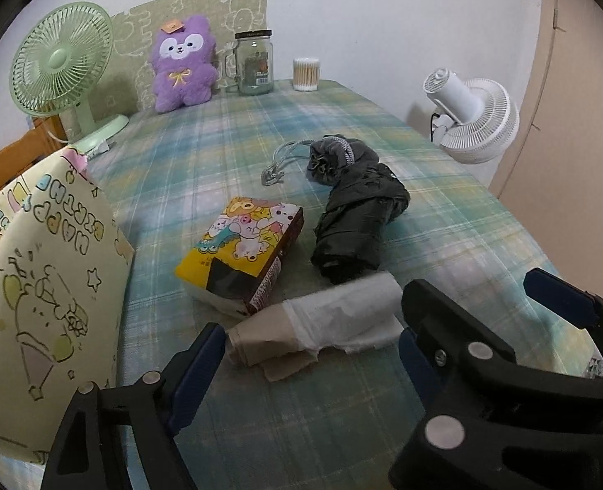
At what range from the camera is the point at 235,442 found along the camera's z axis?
8.9 cm

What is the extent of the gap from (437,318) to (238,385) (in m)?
0.10

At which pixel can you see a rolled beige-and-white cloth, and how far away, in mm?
(325, 320), 117 mm

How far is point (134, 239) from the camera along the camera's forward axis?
176 mm

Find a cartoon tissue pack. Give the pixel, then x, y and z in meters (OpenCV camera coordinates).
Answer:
(242,253), at (-0.032, 0.004, 0.134)

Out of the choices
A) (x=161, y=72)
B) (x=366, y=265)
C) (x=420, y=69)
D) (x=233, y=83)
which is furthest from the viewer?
(x=420, y=69)

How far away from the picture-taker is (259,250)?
0.14 meters

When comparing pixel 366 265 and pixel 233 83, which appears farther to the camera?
pixel 233 83

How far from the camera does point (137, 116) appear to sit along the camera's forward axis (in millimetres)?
434

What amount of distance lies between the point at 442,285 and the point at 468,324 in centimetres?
10.0

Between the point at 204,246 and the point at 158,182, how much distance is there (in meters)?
0.15

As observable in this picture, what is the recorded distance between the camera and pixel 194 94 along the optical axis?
41.2 cm

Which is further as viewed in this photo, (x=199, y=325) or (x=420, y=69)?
(x=420, y=69)

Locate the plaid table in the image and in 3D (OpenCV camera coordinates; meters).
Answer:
(453, 215), at (0.133, -0.027, 0.196)

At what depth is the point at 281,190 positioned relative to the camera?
214 mm

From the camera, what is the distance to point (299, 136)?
292mm

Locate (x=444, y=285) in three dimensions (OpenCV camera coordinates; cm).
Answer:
(9.5, 2.6, 14.9)

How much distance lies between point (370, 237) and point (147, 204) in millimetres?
197

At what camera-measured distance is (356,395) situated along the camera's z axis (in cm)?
10.6

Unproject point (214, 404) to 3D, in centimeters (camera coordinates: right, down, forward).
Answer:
(-4.3, 7.7, 10.2)
